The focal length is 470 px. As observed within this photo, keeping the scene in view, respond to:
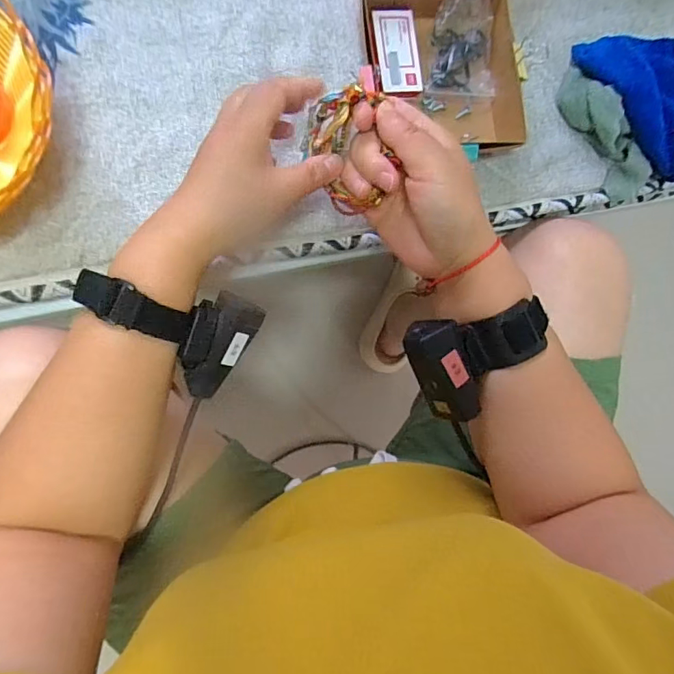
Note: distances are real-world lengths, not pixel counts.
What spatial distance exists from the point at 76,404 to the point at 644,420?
4.509 feet

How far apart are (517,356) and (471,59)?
0.28 meters

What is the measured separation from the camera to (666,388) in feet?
3.91

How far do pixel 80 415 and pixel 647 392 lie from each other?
1.35 metres

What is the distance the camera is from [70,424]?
0.26m

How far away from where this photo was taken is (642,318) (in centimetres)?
121.0

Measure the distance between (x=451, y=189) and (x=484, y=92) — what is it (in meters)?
0.18

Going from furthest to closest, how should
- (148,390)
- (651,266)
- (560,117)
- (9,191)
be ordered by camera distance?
(651,266) > (560,117) > (9,191) > (148,390)

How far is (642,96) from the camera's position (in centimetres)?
42.2

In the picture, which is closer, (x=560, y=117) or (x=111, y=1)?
(x=111, y=1)

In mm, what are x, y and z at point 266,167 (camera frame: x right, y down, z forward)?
(-45, -109, 294)

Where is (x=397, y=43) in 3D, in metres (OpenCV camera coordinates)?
(0.051, -0.251, 0.395)

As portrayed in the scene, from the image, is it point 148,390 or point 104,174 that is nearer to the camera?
point 148,390

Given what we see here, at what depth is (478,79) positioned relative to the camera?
414mm

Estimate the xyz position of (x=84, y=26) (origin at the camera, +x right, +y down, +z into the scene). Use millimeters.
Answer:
(-203, -249, 360)

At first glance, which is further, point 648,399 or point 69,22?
point 648,399

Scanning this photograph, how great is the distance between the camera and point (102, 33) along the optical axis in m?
0.36

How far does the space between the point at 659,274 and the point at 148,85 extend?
3.936 feet

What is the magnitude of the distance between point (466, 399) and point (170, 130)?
0.31 meters

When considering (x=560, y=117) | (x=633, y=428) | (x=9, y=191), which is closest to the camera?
(x=9, y=191)

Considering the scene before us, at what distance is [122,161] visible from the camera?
1.207 feet

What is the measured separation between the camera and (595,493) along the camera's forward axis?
0.31 metres

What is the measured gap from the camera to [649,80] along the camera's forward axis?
0.42m
